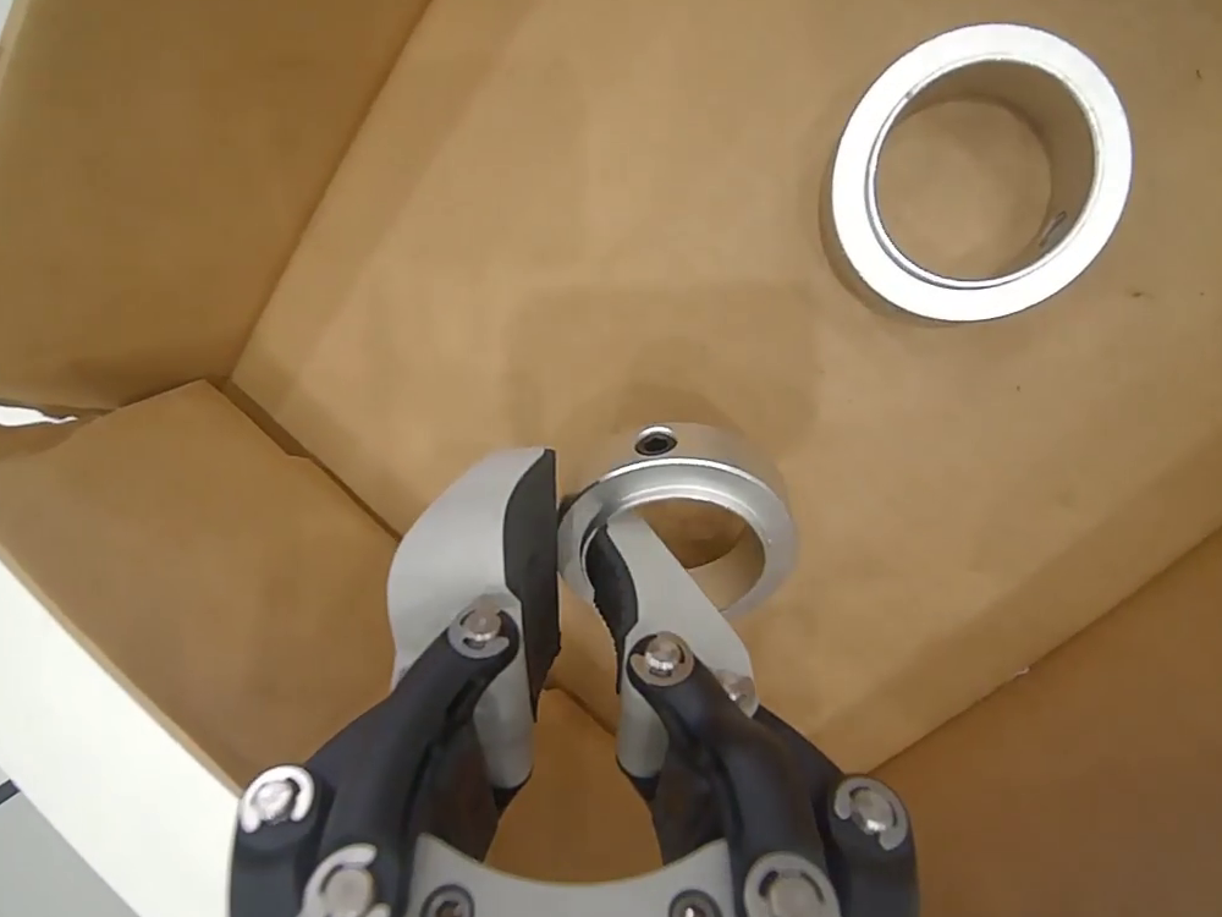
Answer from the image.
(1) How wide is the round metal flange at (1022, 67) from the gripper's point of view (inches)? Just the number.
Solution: 1.9
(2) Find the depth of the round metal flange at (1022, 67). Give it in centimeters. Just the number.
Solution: 9.2
